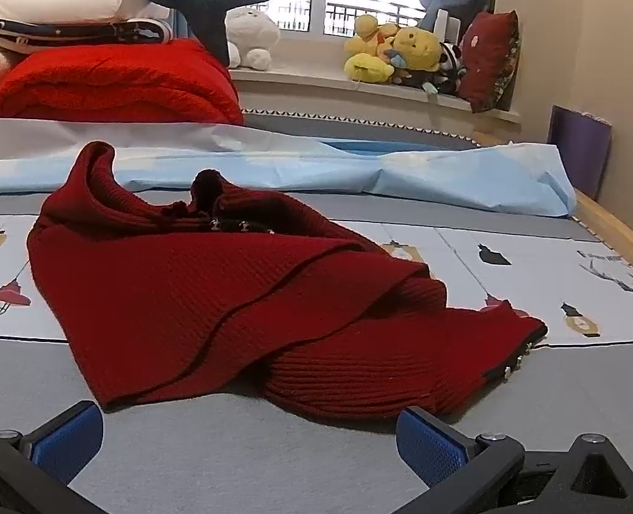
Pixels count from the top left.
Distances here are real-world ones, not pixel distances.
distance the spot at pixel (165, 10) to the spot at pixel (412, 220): 77.0cm
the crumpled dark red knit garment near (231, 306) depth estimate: 37.4cm
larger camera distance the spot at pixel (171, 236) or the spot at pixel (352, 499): the spot at pixel (171, 236)
